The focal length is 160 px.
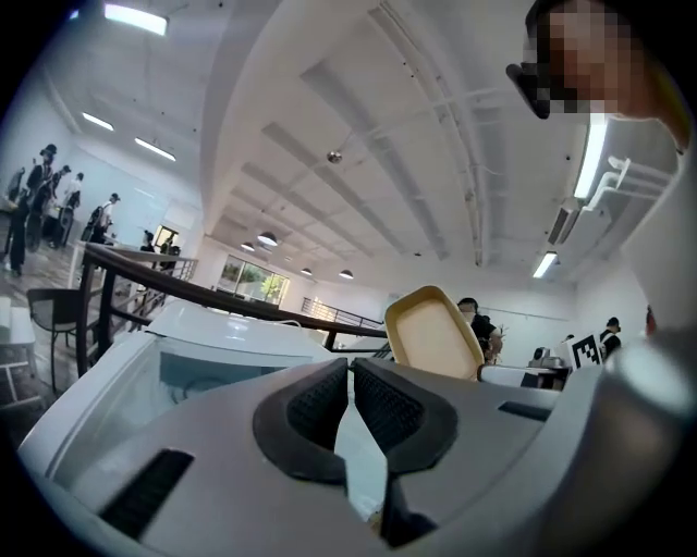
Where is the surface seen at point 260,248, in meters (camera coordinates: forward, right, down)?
(6.159, -3.766, -1.138)

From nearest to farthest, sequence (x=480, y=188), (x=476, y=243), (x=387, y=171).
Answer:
(x=480, y=188) → (x=387, y=171) → (x=476, y=243)

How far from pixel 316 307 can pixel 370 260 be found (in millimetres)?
3016

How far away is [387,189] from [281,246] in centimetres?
508.9

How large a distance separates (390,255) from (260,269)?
528.1cm

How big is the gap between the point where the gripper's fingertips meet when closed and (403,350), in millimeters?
183

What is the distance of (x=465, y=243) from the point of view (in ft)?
12.616

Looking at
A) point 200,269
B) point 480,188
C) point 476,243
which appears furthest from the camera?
point 200,269

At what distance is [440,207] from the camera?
305.4 centimetres

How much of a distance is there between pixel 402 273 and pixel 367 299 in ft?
5.491

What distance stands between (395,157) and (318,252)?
16.842ft

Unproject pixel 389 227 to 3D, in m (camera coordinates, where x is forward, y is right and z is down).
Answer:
(4.612, 1.078, -1.417)

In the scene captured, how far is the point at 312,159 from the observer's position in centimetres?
285.9

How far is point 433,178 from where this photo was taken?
246.0 cm

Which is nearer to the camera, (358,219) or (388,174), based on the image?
(388,174)

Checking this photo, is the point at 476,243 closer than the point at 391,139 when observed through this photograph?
No

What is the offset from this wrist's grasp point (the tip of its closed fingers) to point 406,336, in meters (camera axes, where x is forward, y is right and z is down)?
(0.157, 0.086, 0.052)

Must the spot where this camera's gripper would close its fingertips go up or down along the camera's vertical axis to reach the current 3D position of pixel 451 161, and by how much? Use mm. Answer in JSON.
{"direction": "up", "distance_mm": 1656}

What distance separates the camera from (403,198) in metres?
3.002

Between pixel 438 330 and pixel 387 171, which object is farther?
pixel 387 171

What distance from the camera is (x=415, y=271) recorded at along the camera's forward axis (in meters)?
5.483

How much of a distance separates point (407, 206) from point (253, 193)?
171.53 inches

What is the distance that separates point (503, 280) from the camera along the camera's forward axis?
11.842 feet

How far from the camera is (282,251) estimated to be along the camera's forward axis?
259.14 inches

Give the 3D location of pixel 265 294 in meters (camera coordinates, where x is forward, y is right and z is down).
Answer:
(6.252, -3.599, 0.750)

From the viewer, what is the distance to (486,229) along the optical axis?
2.731 m

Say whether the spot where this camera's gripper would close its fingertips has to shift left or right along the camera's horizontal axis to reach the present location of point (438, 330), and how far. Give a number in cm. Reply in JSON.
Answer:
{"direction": "right", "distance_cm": 13.3}
